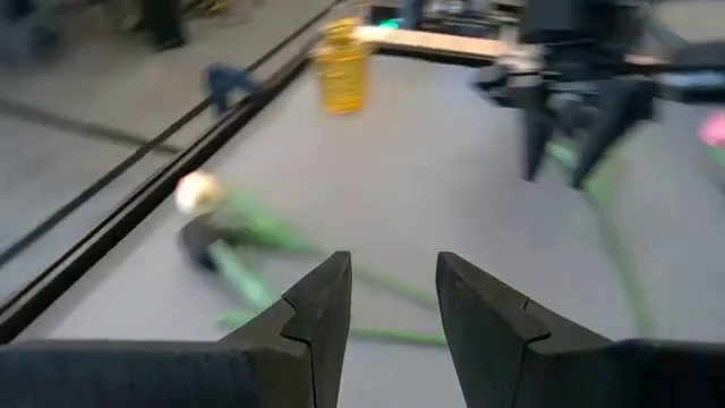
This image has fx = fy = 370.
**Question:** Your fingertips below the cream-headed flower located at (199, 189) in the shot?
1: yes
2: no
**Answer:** 1

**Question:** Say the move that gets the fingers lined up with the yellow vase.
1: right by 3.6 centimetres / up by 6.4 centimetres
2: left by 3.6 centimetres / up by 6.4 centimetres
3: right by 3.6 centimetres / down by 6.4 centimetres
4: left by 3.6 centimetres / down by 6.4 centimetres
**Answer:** 2

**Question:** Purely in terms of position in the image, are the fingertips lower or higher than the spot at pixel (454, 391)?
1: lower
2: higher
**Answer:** 2

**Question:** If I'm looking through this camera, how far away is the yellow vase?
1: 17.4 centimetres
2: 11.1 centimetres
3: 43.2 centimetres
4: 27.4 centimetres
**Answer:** 3

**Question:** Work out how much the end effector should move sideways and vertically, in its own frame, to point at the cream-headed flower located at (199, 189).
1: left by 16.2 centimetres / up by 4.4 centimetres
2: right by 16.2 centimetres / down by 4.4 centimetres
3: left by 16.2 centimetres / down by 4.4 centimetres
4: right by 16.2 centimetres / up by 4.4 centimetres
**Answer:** 3

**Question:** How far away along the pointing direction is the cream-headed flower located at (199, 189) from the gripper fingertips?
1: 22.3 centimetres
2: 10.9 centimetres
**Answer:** 1

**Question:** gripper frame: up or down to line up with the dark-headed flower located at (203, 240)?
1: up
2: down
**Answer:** 2

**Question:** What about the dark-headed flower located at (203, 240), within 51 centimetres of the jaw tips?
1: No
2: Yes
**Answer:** 2

